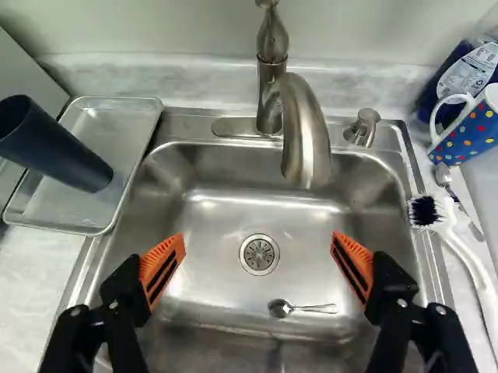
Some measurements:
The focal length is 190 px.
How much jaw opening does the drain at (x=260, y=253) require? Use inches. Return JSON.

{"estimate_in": 4.5}

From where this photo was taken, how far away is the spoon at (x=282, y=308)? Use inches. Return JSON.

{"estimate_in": 18.4}

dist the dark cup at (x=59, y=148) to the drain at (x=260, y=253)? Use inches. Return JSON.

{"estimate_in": 18.4}

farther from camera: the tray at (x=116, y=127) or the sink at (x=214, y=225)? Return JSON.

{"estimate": "sink"}

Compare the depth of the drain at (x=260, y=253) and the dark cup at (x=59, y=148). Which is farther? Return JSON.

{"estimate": "drain"}

